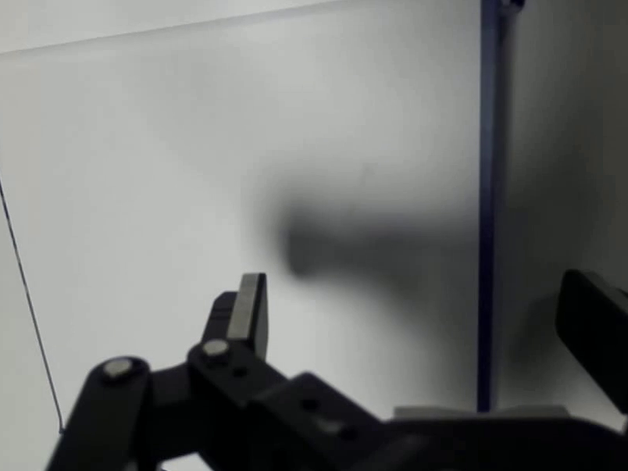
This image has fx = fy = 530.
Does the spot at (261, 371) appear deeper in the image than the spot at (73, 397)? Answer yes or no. no
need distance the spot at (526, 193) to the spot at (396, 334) 2.5 inches
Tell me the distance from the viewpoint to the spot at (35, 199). 11.2 inches
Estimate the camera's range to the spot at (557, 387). 6.4 inches
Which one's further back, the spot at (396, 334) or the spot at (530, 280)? the spot at (396, 334)
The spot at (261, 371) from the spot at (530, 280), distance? 3.7 inches
